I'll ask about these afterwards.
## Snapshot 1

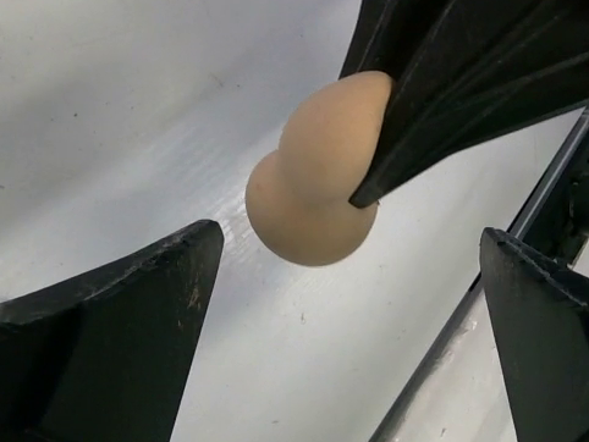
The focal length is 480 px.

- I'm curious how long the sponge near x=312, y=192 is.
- approximately 4.7 cm
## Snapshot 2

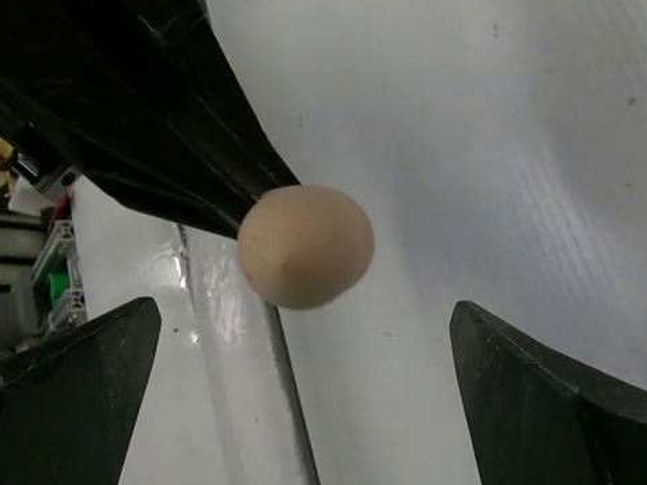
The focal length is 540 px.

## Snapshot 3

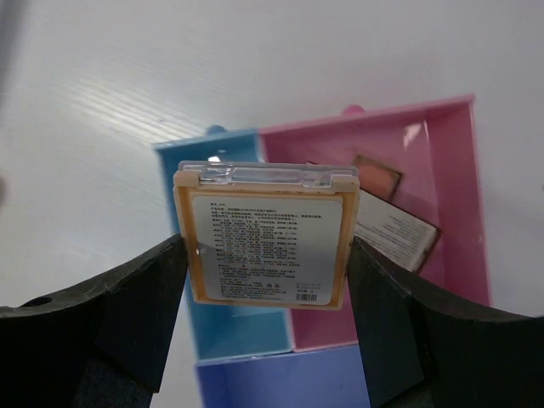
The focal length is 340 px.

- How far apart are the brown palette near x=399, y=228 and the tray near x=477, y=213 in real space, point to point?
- approximately 5.9 cm
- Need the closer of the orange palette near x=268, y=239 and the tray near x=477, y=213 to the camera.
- the orange palette
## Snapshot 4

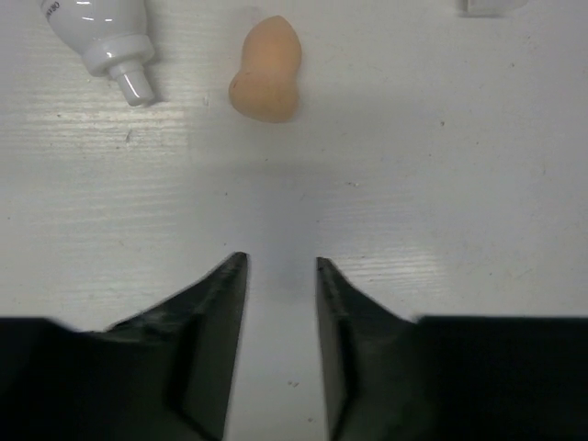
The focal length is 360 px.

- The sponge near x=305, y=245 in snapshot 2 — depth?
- approximately 12.6 cm
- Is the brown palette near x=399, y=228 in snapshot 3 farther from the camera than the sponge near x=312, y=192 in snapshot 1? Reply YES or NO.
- YES
